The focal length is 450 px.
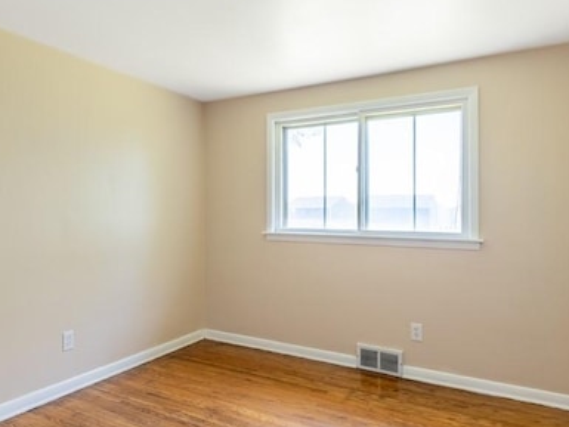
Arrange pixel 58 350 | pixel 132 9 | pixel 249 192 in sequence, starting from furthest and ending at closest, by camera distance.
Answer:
pixel 249 192, pixel 58 350, pixel 132 9

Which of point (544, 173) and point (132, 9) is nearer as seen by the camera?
point (132, 9)

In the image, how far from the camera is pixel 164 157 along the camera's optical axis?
3797 mm

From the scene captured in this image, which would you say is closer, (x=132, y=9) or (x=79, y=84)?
(x=132, y=9)

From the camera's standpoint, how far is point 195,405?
2771 mm

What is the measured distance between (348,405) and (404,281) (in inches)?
40.3

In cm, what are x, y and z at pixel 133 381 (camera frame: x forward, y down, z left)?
(311, 121, 109)

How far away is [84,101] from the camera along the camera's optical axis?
3026mm

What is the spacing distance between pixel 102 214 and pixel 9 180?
740mm

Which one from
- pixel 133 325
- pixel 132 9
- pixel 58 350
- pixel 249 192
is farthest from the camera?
pixel 249 192

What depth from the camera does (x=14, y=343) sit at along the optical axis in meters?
2.53

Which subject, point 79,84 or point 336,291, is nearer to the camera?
point 79,84

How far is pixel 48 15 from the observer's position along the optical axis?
2325mm

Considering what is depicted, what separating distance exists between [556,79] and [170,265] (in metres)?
3.06

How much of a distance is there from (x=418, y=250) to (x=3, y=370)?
2.84 m

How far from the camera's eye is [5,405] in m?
2.46

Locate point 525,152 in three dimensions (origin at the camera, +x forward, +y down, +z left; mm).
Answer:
(3099, -380, -1522)

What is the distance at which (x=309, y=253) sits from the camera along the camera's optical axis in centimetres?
380

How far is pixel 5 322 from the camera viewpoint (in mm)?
2479

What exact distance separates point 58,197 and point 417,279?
257cm

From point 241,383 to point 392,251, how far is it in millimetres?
1472

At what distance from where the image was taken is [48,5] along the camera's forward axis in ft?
7.26

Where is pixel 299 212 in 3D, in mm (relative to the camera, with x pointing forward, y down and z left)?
(3973, -7, -113)
